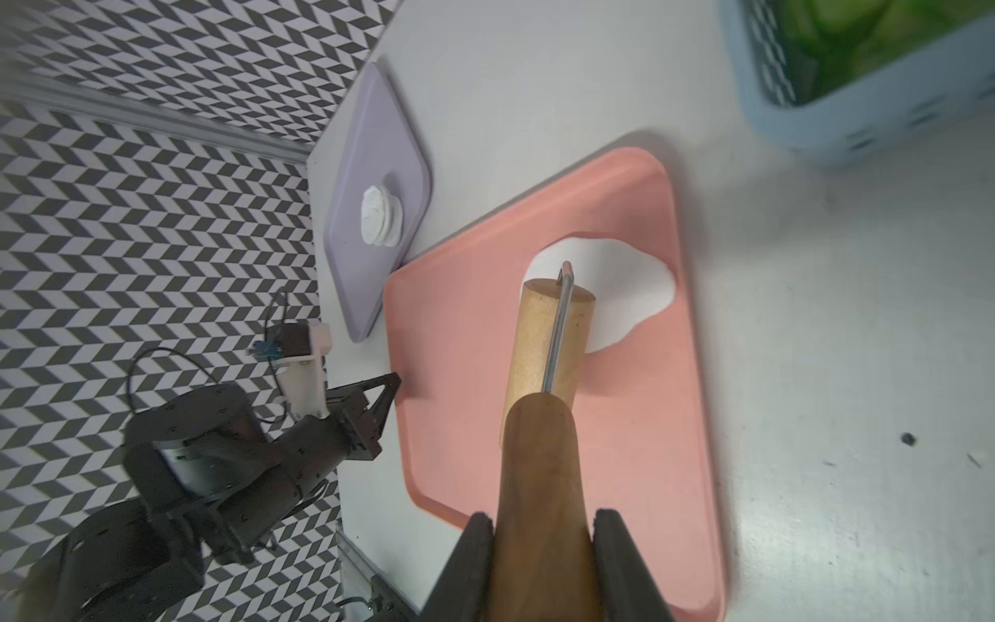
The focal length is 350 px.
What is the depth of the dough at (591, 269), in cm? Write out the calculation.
Real span ≈ 7.7 cm
Edges: (564, 239), (639, 323)
Span in pixels = sqrt((639 - 564)^2 + (323 - 239)^2) = 113 px
Depth = focal length * real span / span in pixels = 350 * 7.7 / 113 = 23.8 cm
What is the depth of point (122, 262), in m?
0.551
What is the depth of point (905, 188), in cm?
13.7
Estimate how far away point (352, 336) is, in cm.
56.4
